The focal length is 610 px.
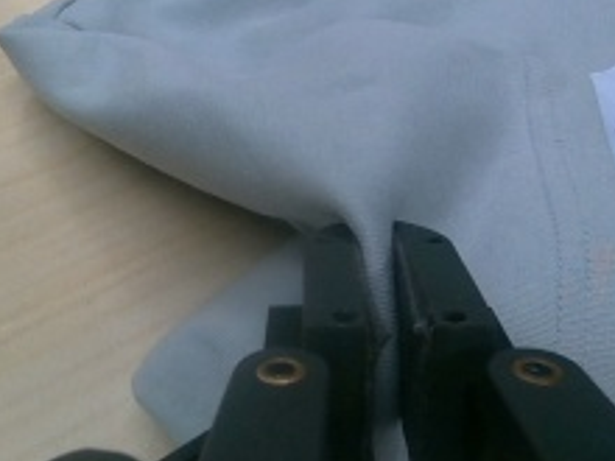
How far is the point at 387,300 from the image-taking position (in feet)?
0.317

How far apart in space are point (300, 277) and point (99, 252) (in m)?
0.051

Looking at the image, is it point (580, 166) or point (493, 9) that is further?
point (493, 9)

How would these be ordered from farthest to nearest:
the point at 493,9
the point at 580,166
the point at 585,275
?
the point at 493,9
the point at 580,166
the point at 585,275

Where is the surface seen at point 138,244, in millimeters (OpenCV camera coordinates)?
(-41, 3, 148)

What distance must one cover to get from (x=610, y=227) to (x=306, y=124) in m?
0.070

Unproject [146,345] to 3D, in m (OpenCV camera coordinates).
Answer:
(-0.036, 0.026, 0.135)

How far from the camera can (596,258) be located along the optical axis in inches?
4.91

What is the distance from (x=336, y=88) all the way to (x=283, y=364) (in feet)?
0.254

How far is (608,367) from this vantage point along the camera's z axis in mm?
116

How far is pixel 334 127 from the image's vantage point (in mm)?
122

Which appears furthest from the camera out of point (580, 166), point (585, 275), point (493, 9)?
point (493, 9)

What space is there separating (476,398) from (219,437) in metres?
0.034

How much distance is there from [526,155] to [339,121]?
0.052 meters

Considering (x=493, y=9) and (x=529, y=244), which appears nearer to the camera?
(x=529, y=244)

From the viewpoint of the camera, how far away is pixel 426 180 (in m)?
0.126

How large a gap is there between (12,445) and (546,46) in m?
0.177

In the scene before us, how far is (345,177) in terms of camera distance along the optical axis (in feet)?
0.361

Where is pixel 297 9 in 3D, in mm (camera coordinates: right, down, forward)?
(-3, -66, 182)

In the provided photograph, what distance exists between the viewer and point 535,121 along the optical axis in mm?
157

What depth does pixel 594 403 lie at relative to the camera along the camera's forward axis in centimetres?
6.5

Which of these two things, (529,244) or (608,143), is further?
(608,143)

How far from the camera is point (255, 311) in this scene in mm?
123
